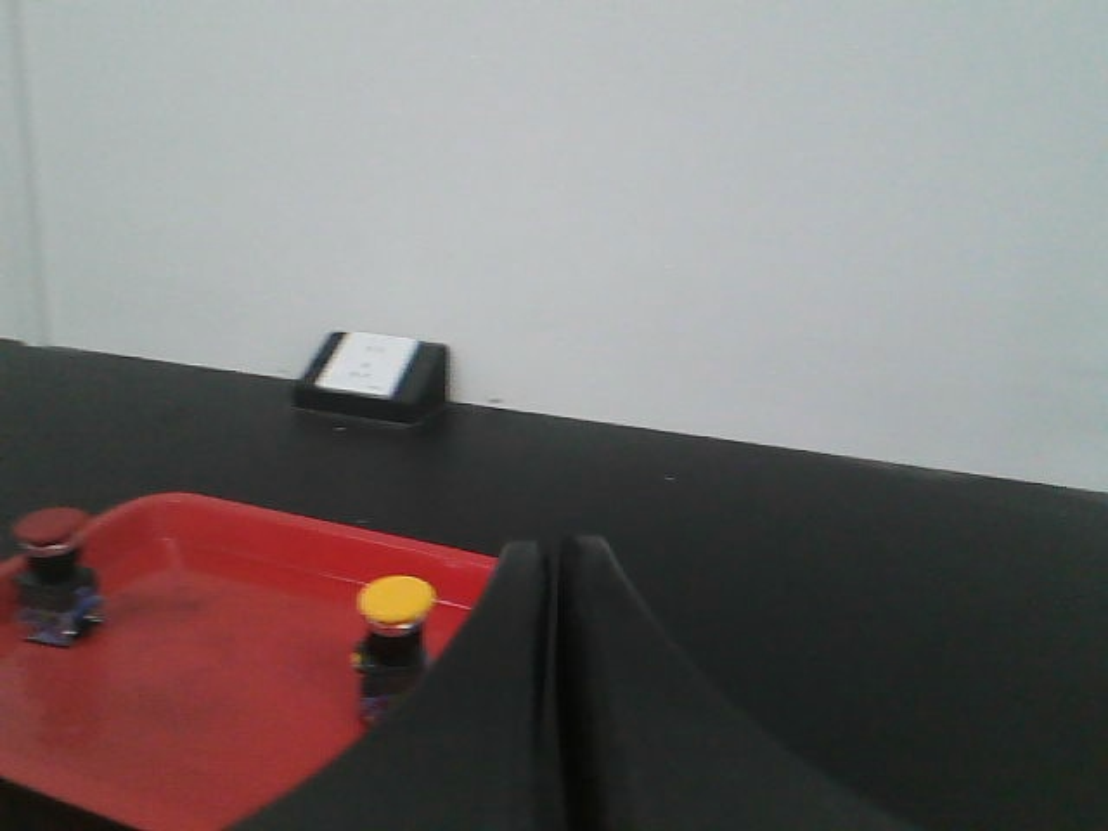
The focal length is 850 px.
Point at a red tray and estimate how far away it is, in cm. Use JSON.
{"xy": [210, 696], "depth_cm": 47.8}
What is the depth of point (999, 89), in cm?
75.3
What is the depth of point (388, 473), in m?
0.790
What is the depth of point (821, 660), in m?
0.546
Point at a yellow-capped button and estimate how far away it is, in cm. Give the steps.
Pixel: (390, 601)
Endpoints: (357, 600), (435, 600)
Span in pixels = 435 - 357 = 78 px
Physical span ≈ 4.0 cm
Depth = focal length × physical span / span in pixels = 850 × 4.0 / 78 = 43.6 cm
